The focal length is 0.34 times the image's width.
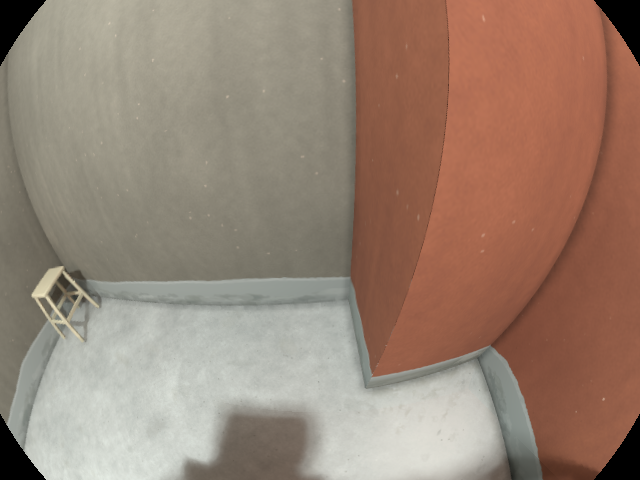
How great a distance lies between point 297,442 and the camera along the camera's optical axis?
582mm

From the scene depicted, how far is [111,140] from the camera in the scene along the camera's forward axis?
0.554 m

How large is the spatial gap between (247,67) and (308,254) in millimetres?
779

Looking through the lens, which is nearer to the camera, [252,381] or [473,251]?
[473,251]

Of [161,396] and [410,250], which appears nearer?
[410,250]

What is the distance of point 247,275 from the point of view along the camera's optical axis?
3.353 ft

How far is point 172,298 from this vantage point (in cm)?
111.3

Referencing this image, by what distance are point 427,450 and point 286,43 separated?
151.3cm

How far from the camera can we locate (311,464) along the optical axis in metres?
0.504

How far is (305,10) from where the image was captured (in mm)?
410

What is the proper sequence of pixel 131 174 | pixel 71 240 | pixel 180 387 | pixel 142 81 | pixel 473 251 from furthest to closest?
pixel 71 240 > pixel 180 387 > pixel 131 174 > pixel 142 81 > pixel 473 251

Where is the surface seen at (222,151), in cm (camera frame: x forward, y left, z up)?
(67.5, 34.2, 31.0)

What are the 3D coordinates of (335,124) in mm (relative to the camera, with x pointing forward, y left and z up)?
(655, -51, 381)

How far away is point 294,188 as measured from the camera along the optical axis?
2.569 feet

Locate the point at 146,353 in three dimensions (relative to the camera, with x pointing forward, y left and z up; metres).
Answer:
(0.837, 0.969, -0.634)

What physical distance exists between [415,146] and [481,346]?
0.890m

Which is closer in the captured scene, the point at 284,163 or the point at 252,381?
the point at 284,163

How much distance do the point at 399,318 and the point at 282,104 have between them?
2.269ft

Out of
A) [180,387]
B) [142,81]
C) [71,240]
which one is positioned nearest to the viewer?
[142,81]

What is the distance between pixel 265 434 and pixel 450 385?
812 mm

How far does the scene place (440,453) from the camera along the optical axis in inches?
18.30

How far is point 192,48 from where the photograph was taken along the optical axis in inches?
17.20

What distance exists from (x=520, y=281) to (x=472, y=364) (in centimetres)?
61.6
